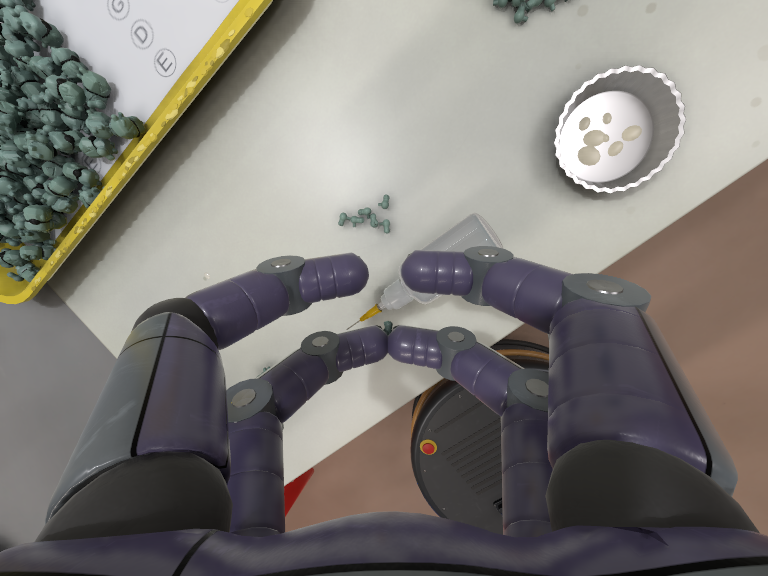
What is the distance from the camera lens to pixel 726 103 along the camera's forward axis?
162mm

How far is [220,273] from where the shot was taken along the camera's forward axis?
0.762ft

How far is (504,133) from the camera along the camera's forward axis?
7.17 inches

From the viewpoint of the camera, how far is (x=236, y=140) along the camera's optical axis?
0.686ft

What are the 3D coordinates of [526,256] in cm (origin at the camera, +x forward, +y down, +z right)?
(19.5, -2.2, 10.0)

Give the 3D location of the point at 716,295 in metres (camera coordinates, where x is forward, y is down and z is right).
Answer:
(0.830, 0.023, 0.999)

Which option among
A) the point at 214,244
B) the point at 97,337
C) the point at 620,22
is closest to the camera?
the point at 620,22

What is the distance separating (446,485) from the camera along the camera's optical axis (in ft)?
2.595

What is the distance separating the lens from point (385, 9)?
179mm

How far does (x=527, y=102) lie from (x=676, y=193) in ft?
0.361

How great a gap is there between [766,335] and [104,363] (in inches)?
60.31

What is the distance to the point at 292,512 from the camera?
1.233 metres

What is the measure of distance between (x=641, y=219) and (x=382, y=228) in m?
0.171

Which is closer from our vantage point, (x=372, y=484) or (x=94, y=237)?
(x=94, y=237)

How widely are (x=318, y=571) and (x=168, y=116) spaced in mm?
258

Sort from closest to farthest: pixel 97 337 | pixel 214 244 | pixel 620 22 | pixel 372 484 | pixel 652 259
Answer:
pixel 620 22 → pixel 214 244 → pixel 97 337 → pixel 652 259 → pixel 372 484

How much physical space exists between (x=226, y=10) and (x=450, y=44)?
15.4 cm

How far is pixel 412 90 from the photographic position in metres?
0.185

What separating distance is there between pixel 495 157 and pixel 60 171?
0.334 meters

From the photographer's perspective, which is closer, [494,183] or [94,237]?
[494,183]

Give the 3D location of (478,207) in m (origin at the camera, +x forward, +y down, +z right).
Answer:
(0.193, -0.056, 0.066)

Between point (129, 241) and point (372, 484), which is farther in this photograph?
point (372, 484)

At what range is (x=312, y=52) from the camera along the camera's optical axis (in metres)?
0.190
